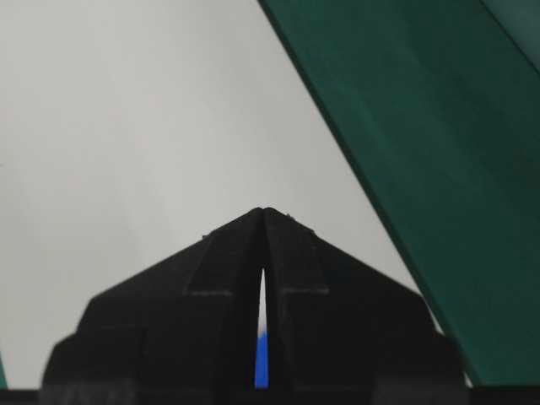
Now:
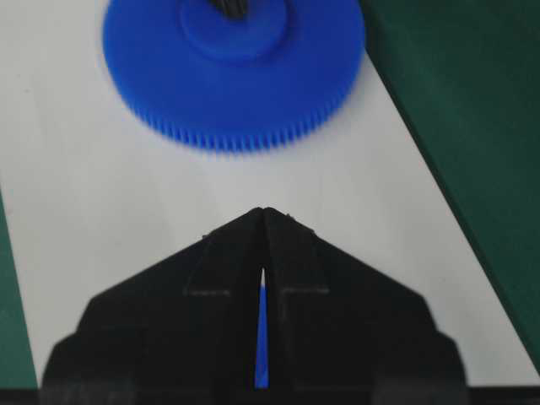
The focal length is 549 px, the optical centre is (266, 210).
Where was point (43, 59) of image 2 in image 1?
[17, 133]
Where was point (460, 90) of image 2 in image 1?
[410, 149]
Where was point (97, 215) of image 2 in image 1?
[74, 284]
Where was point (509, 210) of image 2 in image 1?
[458, 261]
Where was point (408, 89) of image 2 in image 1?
[363, 148]
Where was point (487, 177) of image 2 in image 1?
[437, 230]
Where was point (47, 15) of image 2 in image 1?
[20, 89]
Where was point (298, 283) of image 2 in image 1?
on the gripper
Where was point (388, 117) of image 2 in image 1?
[344, 179]
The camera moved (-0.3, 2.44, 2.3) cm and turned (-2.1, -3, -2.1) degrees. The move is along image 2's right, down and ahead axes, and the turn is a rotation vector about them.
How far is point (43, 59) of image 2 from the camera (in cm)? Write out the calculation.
Match in image 1: (17, 133)
Lens distortion: small
Without the rotation = (17, 133) rotated by (2.1, 3, 2.1) degrees = (53, 106)
Shift in y = 106 - 59 = 47 px
Pixels from centre = 106 - 210 = -104 px
Depth = (focal length * move down - pixels from centre * move ahead) / shift = (549 * 2.44 - (-104) * 2.3) / 47 = (1339.56 - (-239.2)) / 47 = 1578.76 / 47 = 33.6 cm
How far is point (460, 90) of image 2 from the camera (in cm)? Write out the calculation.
Match in image 1: (410, 149)
Lens distortion: small
Without the rotation = (410, 149) rotated by (2.1, 3, 2.1) degrees = (444, 133)
Shift in y = 133 - 90 = 43 px
Pixels from centre = 133 - 210 = -77 px
Depth = (focal length * move down - pixels from centre * move ahead) / shift = (549 * 2.44 - (-77) * 2.3) / 43 = (1339.56 - (-177.1)) / 43 = 1516.66 / 43 = 35.3 cm
